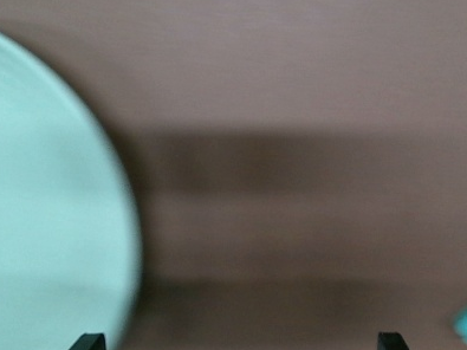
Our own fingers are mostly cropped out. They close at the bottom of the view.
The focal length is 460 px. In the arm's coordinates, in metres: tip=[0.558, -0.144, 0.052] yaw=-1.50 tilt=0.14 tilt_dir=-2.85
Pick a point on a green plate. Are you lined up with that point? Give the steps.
Green plate: at (14, 234)
Going straight down, the gripper lands at: (246, 268)
Offset right in the picture ≈ -0.107 m
Offset up in the picture ≈ 0.024 m
Picture right, in the arm's axes = (cos(yaw), sin(yaw)) = (cos(-1.50), sin(-1.50)) = (0.071, -0.997)
Picture up, in the arm's axes = (-sin(yaw), cos(yaw)) = (0.997, 0.071)
Move = offset right * picture right + offset up * picture up = -0.107 * (0.071, -0.997) + 0.024 * (0.997, 0.071) = (0.016, 0.108) m
Target = tip + move = (0.558, -0.144) + (0.016, 0.108) = (0.574, -0.036) m
Length of the move = sqrt(0.016^2 + 0.108^2) = 0.109 m
Lined up (within 0.02 m)? 0.109 >= 0.02, so no
